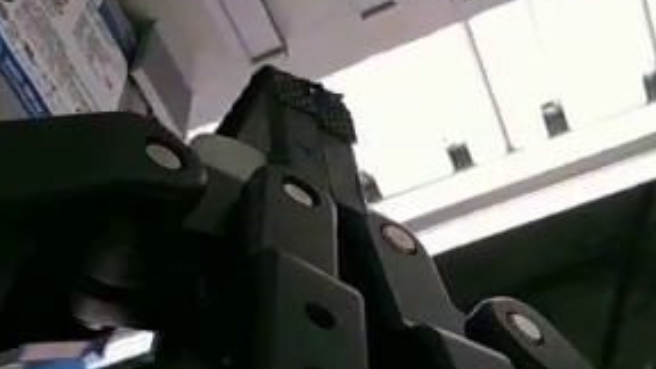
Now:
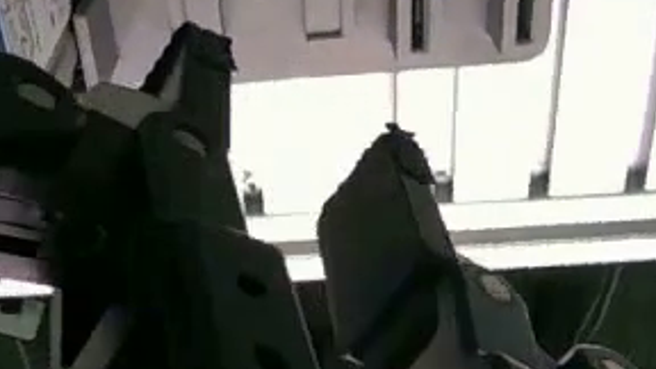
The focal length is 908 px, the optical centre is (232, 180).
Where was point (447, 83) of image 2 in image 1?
[523, 14]
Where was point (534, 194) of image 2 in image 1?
[652, 97]
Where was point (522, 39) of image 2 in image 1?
out of view
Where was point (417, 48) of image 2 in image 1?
out of view
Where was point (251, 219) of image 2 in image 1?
[372, 207]
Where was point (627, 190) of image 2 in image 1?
out of view
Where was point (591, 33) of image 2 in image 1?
out of view
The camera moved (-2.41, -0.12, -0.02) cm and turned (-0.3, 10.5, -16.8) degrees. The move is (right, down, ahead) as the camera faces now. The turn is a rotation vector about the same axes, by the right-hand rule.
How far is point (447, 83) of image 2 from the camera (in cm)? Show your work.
Match in image 1: (523, 14)
Lens distortion: small
Corrected for the turn = (523, 14) rotated by (0.3, -10.5, 16.8) degrees = (384, 80)
Parallax in x = 384 - 447 = -63 px
Pixels from centre = 384 - 232 = 152 px
Depth = (focal length * move right - pixels from centre * move ahead) / parallax = (908 * (-2.41) - 152 * (-0.02)) / (-63) = (-2188.28 - (-3.04)) / (-63) = -2185.24 / (-63) = 34.7 cm
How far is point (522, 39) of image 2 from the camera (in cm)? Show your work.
Match in image 1: out of view, so can't triangulate
Depth: about 31.2 cm
